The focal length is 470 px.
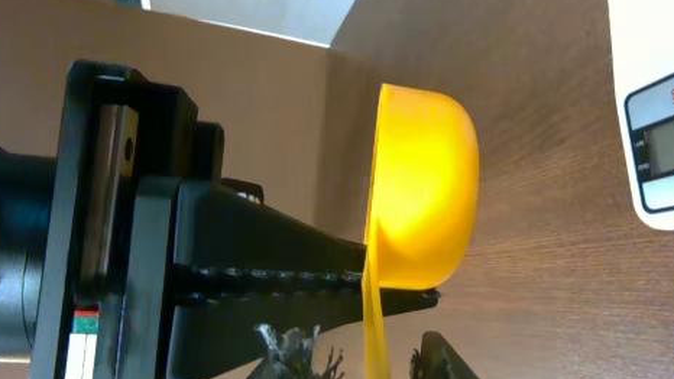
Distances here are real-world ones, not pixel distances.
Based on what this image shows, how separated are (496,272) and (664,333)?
0.13 m

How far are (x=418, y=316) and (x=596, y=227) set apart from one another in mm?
218

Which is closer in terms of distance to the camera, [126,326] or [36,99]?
[126,326]

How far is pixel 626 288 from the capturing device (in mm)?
220

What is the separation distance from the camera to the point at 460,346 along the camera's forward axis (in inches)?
13.99

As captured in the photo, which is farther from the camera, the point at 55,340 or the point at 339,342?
the point at 339,342

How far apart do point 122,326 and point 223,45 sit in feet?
3.00

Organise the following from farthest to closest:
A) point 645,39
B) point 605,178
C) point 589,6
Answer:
1. point 589,6
2. point 605,178
3. point 645,39

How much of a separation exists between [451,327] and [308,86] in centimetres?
70.3

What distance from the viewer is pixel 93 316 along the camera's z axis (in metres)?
0.11

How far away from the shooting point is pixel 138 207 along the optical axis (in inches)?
4.30

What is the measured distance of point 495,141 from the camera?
34.6 cm

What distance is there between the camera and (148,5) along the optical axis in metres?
0.92

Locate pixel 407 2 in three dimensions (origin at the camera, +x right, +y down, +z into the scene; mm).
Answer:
(88, -233, 574)

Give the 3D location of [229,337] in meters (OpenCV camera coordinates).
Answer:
(-0.026, 0.035, 0.115)

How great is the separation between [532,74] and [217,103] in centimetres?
70.5

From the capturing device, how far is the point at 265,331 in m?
0.12

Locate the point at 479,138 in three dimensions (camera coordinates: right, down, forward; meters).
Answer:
(0.115, -0.041, 0.369)

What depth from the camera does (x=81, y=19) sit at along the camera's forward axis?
34.71 inches

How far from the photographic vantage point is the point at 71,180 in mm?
108

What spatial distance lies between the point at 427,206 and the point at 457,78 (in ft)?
1.07

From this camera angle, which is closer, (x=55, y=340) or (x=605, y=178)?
(x=55, y=340)

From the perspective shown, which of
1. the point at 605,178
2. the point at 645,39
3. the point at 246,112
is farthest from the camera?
the point at 246,112
